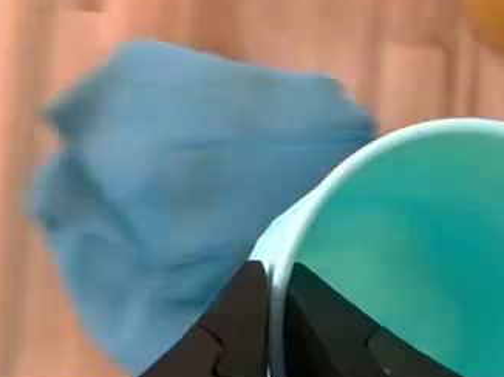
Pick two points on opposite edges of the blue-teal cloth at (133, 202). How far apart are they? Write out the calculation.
Physical size ≈ 17.7 cm
Opposite edges: (62, 276), (263, 68)
Size in pixels = sqrt((263 - 62)^2 + (276 - 68)^2) = 289 px
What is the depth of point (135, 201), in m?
0.282
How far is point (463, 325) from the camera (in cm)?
14.5
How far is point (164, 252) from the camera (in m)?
0.273
